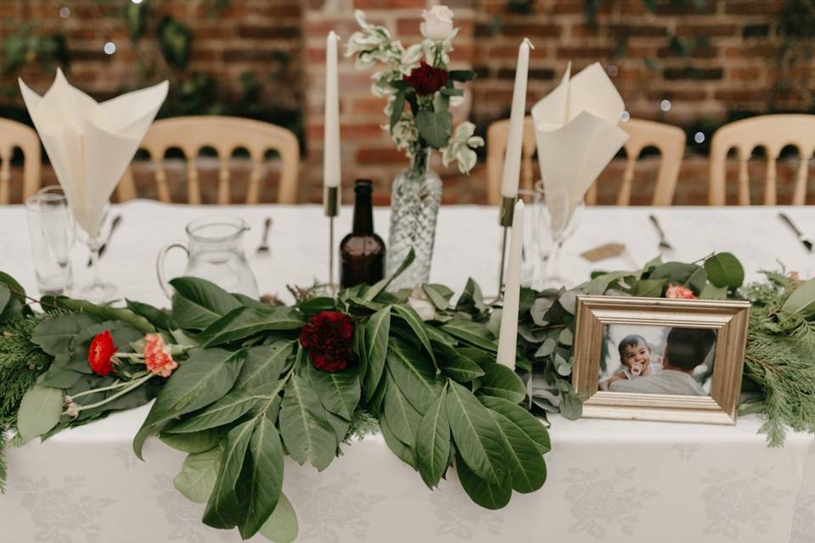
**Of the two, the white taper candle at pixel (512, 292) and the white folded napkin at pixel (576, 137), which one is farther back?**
the white folded napkin

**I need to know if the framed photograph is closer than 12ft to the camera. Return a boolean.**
true

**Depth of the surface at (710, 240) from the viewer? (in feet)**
approximately 7.4ft

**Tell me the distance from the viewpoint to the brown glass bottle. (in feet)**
approximately 6.0ft

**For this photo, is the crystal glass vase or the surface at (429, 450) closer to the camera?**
the surface at (429, 450)

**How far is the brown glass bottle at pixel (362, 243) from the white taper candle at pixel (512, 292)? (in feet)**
approximately 1.1ft

